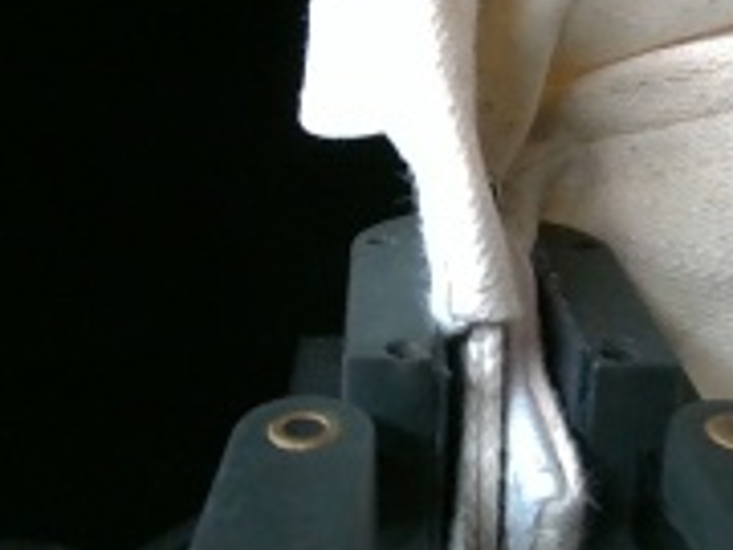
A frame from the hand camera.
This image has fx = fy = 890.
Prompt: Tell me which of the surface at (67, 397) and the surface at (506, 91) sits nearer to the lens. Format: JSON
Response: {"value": "surface at (506, 91)"}

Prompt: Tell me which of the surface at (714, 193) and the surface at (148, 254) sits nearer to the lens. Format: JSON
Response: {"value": "surface at (714, 193)"}

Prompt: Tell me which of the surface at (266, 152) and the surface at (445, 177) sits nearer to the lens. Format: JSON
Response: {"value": "surface at (445, 177)"}

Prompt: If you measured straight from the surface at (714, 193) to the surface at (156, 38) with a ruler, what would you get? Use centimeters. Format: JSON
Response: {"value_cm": 102.5}

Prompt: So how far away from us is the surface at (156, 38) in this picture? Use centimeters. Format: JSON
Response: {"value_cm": 107.5}

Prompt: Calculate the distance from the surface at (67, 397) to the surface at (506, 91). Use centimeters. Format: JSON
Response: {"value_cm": 102.6}

